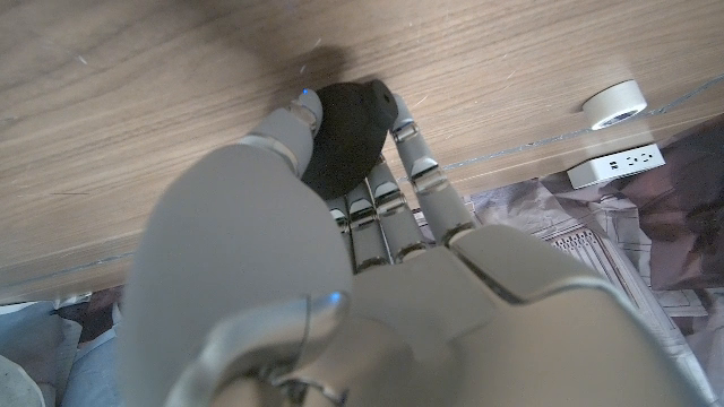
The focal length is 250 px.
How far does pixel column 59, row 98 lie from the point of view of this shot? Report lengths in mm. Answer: 122 mm.
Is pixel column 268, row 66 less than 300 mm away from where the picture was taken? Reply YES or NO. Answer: YES.
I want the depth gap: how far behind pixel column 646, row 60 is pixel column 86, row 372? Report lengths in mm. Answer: 391 mm.
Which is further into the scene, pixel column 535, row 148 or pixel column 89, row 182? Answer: Pixel column 535, row 148.
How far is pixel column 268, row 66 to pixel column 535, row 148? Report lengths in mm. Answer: 401 mm.
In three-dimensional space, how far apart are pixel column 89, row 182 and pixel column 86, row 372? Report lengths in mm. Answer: 709 mm.
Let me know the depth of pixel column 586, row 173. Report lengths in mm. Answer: 553 mm.
